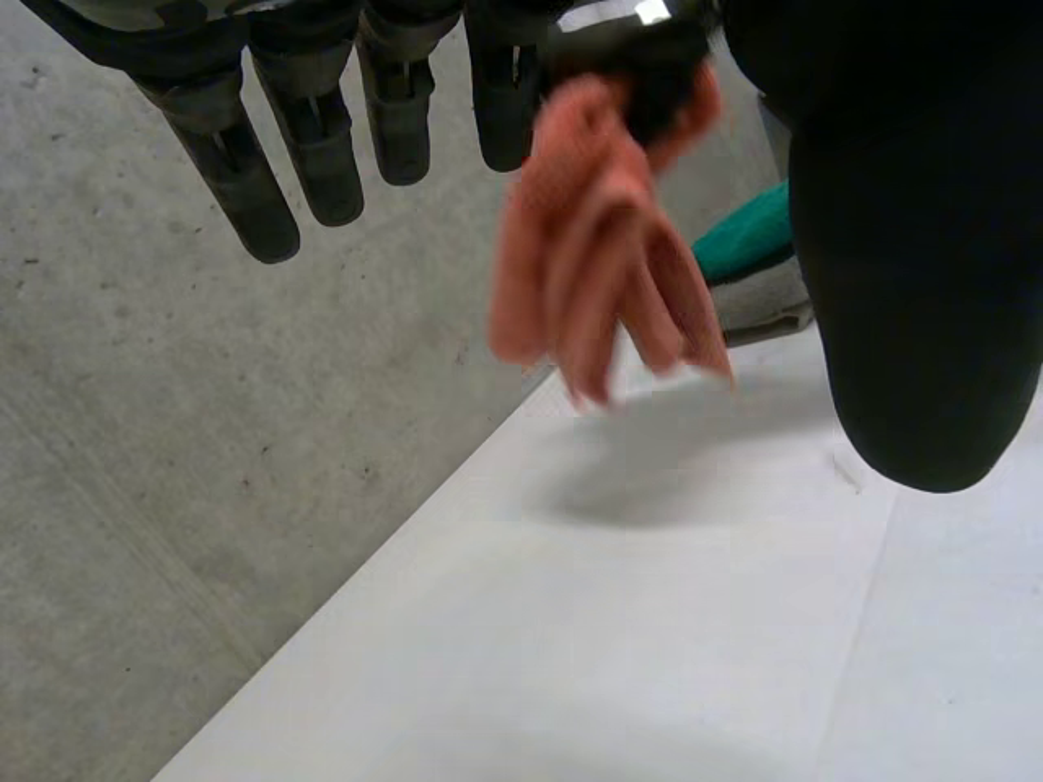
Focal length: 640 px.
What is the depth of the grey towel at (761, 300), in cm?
65.0
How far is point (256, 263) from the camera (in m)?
0.697
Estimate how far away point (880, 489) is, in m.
0.364
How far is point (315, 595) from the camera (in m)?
0.679
